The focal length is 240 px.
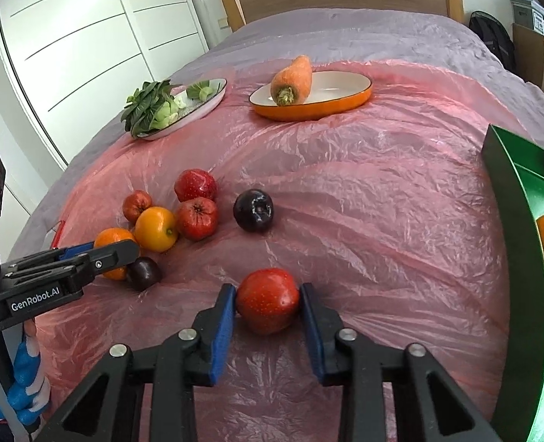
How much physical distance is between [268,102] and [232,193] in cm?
16.8

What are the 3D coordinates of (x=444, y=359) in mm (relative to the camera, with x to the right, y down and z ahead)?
(80, 63, 72)

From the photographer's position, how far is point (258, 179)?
0.582 ft

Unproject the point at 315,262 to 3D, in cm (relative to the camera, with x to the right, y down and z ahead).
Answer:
(2.3, 2.2, 12.3)

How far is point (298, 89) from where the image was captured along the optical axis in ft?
0.811

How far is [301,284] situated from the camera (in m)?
0.117

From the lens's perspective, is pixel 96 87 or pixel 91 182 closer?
pixel 91 182

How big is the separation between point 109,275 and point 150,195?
94 millimetres

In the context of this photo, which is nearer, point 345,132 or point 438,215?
point 438,215

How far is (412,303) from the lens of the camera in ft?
0.310

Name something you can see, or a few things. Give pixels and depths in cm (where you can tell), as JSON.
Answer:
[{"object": "green tray", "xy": [523, 240]}, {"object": "separate red apple", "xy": [268, 301], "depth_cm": 9.9}]

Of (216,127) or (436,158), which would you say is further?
(216,127)

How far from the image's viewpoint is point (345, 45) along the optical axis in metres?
0.505

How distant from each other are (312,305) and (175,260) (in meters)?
0.110

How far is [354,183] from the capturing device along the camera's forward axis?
15.0 cm

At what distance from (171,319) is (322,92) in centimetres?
31.5

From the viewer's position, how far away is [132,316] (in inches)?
5.09

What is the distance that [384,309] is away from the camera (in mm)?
97
